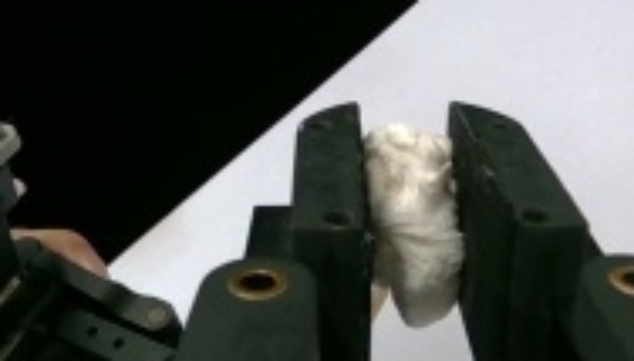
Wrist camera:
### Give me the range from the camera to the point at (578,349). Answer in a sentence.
The point at (578,349) lies at roughly 73 mm from the camera.

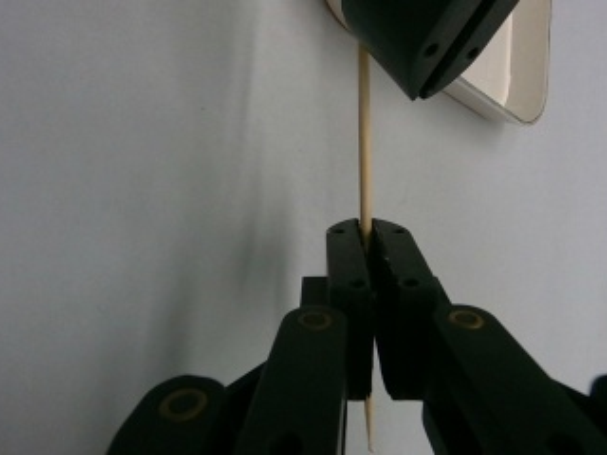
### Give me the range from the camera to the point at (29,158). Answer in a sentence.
The point at (29,158) lies at roughly 83 mm from the camera.

